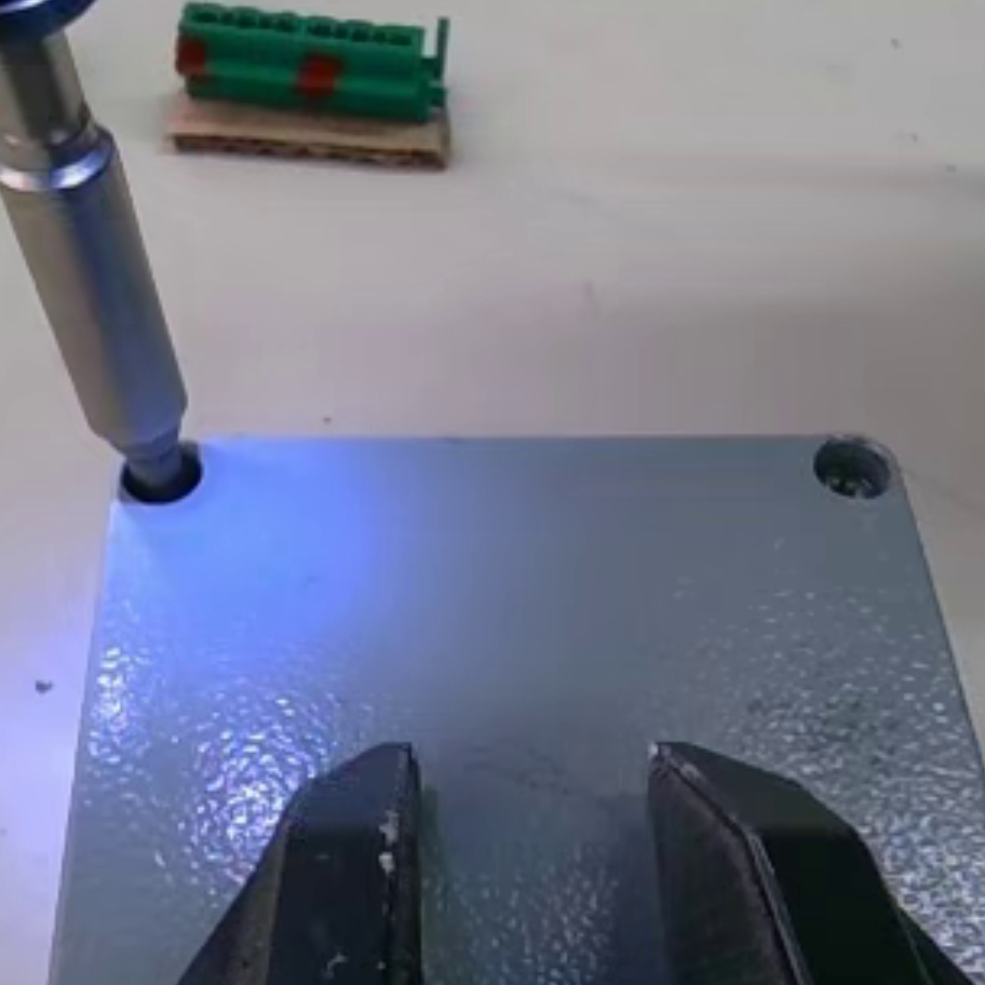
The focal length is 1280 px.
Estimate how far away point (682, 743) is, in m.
0.10
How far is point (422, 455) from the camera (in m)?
0.12
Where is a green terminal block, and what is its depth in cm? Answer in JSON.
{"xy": [234, 53], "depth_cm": 22.6}
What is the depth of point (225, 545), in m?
0.12
